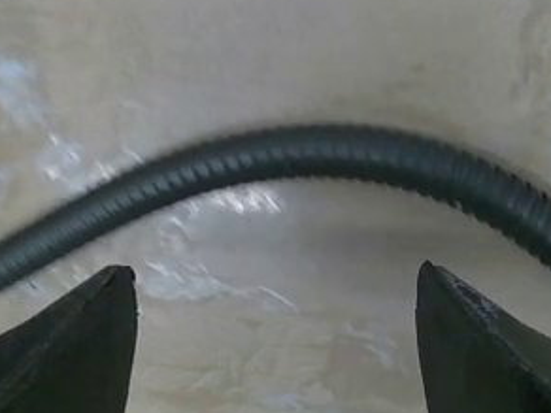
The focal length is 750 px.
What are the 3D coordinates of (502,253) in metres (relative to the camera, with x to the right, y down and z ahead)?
(0.056, 0.012, 0.183)

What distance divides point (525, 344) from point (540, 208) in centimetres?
7.4

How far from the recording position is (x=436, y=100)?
6.96 inches

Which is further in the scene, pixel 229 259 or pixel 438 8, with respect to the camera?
pixel 229 259

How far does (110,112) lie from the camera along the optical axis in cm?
20.1

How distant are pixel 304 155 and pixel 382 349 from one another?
2.30 inches

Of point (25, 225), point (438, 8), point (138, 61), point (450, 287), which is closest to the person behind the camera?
point (450, 287)

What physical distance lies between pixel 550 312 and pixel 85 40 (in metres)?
0.138

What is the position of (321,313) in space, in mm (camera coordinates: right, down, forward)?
(12, 29, 201)

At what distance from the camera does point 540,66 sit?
0.168 meters

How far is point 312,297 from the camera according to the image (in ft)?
0.657

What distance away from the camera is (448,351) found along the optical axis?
120 mm

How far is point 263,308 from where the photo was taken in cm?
20.5

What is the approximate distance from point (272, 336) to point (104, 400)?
90 mm

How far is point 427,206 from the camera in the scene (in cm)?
18.5

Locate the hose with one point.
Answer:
(287,153)

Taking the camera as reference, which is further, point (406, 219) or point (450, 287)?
point (406, 219)

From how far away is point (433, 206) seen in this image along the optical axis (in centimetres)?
18.4
